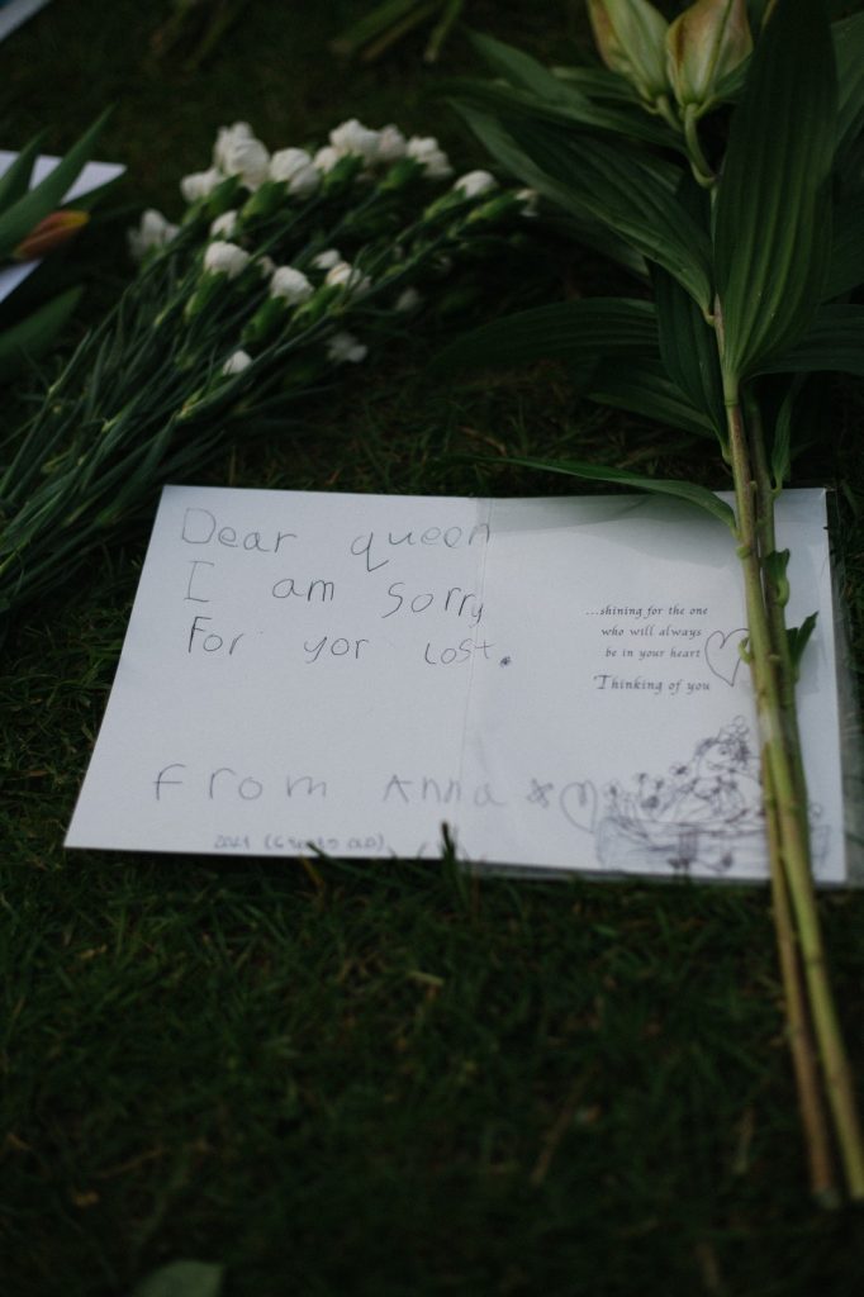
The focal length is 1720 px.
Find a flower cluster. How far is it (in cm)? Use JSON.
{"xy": [321, 238], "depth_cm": 77.8}
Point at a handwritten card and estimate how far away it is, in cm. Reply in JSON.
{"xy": [455, 682], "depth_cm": 67.9}
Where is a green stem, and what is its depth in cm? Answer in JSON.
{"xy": [792, 775], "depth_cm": 62.2}
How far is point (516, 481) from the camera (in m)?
0.732
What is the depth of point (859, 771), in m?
0.636
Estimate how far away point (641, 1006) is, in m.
0.598
